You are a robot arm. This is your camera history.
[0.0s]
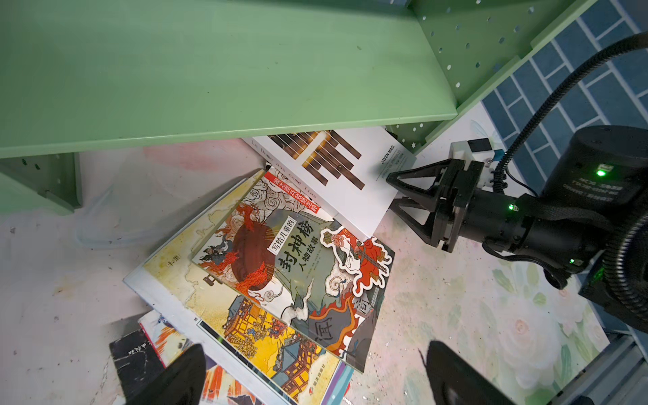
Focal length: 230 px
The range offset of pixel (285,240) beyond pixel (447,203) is 4.8 centimeters.
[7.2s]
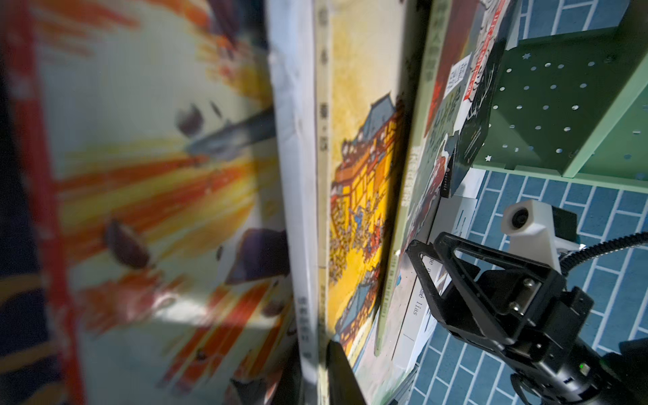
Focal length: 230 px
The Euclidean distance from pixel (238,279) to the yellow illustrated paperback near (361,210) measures 4.8 centimeters.
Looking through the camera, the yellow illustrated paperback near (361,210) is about 8.3 centimeters away.
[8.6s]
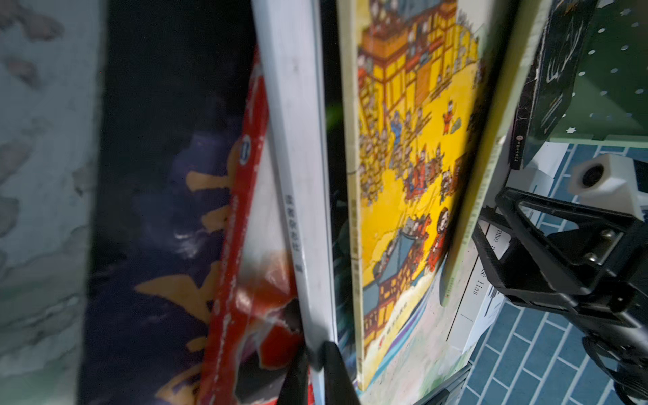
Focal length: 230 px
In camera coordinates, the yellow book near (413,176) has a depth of 9.0 centimeters.
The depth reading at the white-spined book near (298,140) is 5.7 centimeters.
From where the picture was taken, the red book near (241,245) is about 6.7 centimeters away.
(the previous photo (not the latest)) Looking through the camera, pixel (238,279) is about 6.0 centimeters away.
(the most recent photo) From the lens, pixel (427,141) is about 8.9 centimeters away.
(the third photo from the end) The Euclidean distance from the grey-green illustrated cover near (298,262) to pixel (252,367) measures 11.6 centimeters.
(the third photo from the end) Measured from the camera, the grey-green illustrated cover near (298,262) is 29.4 centimeters away.
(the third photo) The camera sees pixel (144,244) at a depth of 6.1 centimeters.
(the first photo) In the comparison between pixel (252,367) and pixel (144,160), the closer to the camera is pixel (252,367).
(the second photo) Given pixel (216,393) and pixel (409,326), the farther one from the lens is pixel (409,326).
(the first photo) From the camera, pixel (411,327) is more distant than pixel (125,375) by 12.3 centimeters.
